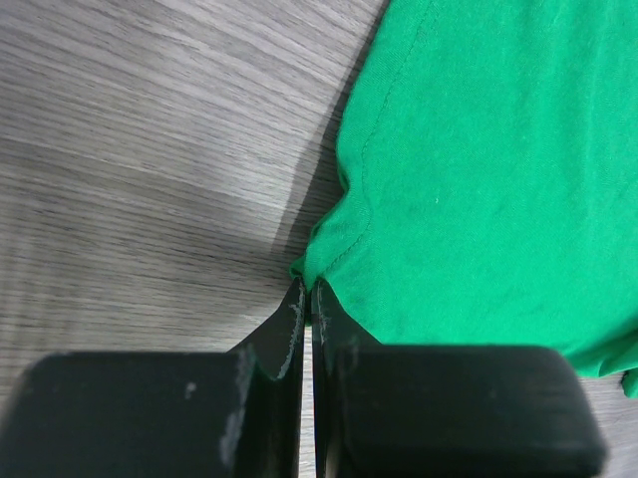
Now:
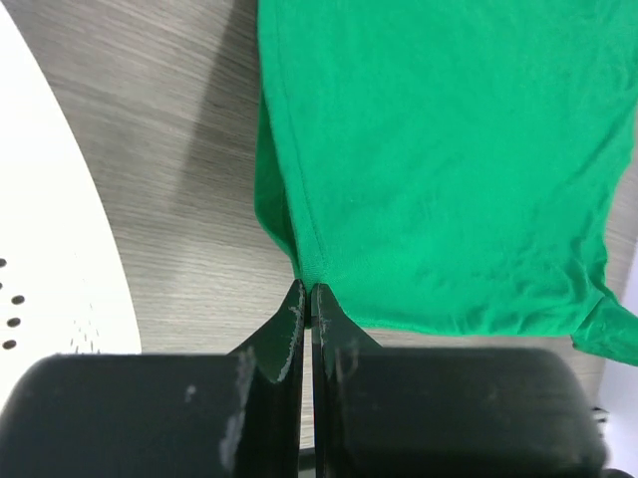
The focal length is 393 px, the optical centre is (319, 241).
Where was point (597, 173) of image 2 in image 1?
out of view
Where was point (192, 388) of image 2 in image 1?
on the gripper
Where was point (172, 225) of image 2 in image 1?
hidden
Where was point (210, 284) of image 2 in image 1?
hidden
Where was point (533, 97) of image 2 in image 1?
out of view
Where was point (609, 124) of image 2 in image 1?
out of view
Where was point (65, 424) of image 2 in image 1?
on the gripper
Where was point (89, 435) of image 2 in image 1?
on the gripper
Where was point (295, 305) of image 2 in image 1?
on the gripper
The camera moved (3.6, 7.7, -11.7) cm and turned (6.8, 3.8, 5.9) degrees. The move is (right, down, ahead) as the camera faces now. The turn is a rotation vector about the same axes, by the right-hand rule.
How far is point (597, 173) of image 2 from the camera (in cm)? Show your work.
In image 1: out of view, so can't triangulate
Estimated depth ≈ 49.6 cm
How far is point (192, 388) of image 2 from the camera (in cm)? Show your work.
In image 1: it moves with the camera, so can't triangulate
Estimated depth ≈ 3.2 cm
